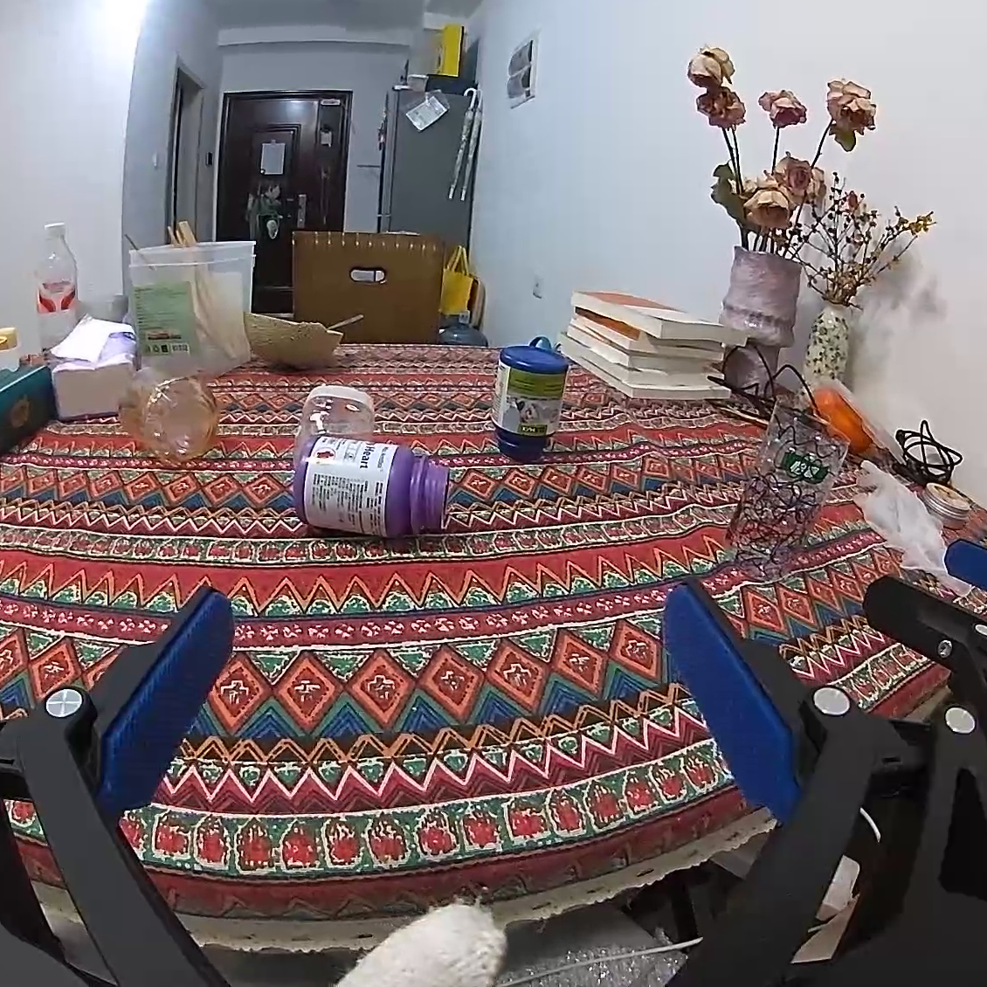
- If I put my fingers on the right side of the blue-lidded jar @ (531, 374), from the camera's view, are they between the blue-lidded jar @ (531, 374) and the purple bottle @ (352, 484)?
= no
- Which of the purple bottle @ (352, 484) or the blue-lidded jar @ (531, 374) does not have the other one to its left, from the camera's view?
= the purple bottle
